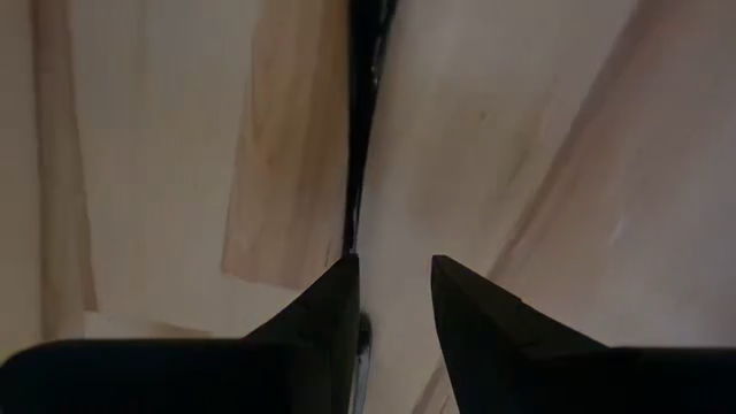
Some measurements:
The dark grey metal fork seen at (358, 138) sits 0.112 meters from the camera.
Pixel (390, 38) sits 0.100 meters from the camera.
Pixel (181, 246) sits 0.126 meters from the camera.
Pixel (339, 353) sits 0.066 meters from the camera.
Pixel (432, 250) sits 0.131 meters from the camera.
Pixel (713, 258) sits 0.138 meters from the camera.
